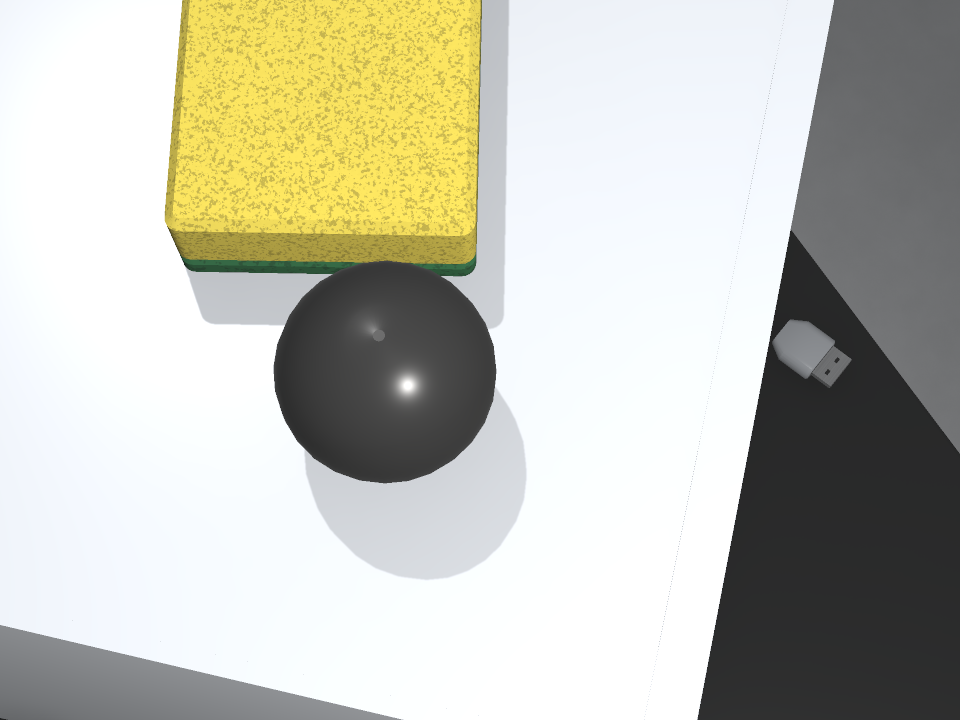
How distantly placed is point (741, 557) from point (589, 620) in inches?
12.73

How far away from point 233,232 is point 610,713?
0.391 feet

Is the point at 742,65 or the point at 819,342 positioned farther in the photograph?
the point at 819,342

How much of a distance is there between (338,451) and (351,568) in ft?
0.110

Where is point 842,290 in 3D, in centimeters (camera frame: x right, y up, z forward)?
(27.9, 5.4, 135.4)

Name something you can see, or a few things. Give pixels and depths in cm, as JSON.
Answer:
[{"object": "ball", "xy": [385, 372], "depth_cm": 31.7}]

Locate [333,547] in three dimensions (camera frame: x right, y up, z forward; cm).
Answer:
(-2.9, -3.7, 35.0)

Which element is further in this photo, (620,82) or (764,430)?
(764,430)

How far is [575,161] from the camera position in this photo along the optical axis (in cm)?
37.6

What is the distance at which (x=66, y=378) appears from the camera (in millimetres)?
361

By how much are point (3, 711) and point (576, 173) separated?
1.089 feet

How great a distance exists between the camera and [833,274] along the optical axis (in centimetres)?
135.8

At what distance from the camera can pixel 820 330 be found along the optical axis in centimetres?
67.9

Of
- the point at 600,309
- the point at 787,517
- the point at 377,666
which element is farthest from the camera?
the point at 787,517

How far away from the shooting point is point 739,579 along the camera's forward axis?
25.82 inches

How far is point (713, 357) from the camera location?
0.362 meters

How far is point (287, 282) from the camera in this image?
0.368 meters

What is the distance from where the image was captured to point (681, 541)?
35.0cm
